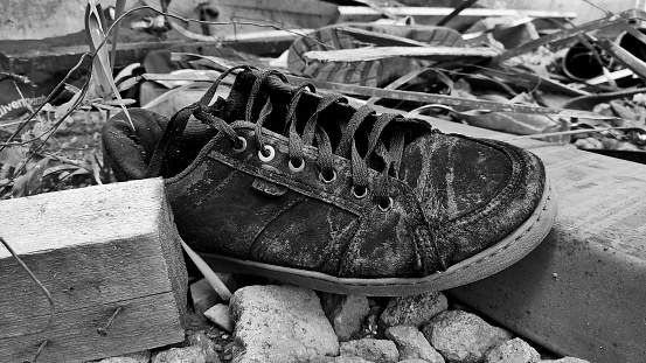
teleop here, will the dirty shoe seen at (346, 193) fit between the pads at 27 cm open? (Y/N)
Y.
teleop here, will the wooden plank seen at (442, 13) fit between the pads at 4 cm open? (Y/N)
Y.
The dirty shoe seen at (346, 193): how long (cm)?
Around 27.4 cm.
